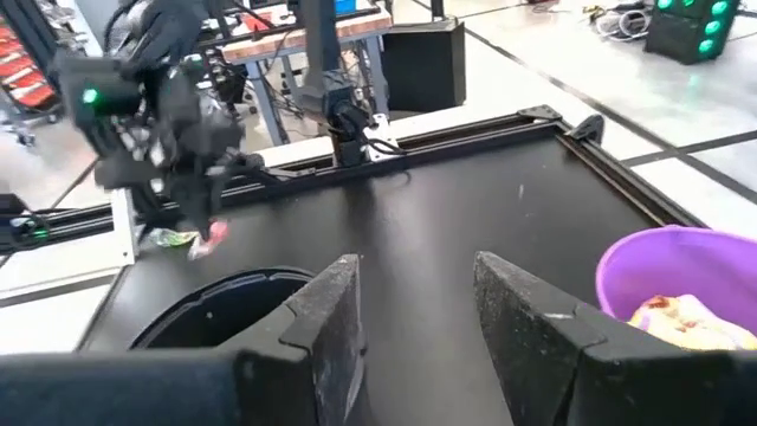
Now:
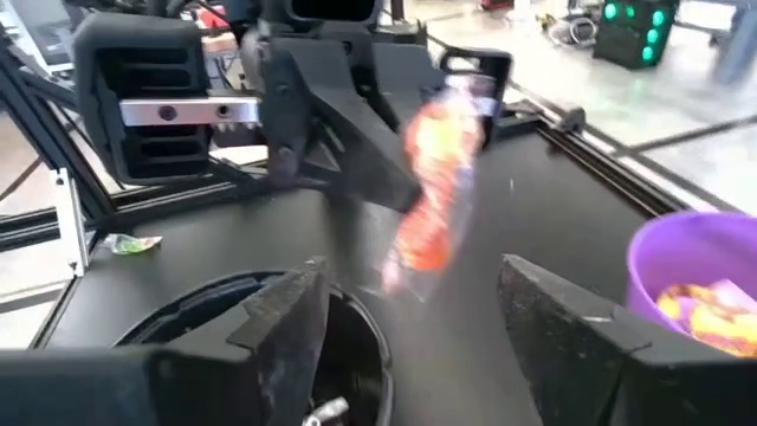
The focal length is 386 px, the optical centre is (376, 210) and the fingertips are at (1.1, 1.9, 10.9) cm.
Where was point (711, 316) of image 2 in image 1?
[667, 327]
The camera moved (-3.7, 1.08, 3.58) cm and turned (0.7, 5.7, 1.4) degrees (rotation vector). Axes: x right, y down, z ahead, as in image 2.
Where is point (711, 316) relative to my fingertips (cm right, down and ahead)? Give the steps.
Same point in image 1: (667, 327)
Lens distortion: small
With the camera's turn undone = (667, 327) rotated by (-0.7, -5.7, -1.4) degrees = (614, 318)
Parallax in x = 614 - 711 = -97 px
Pixels from centre = 614 - 376 = 238 px
Depth = (focal length * move right - pixels from centre * move ahead) / parallax = (386 * (-3.7) - 238 * 3.58) / (-97) = (-1428.2 - 852.04) / (-97) = -2280.24 / (-97) = 23.5 cm
Right of the camera: about 20.6 cm
Down from the camera: about 6.5 cm
From the fingertips = (right, down, depth) - fingertips = (20.6, 6.5, 23.5) - (1.1, 1.9, 10.9) = (19.5, 4.6, 12.6) cm
Between the fingers? no
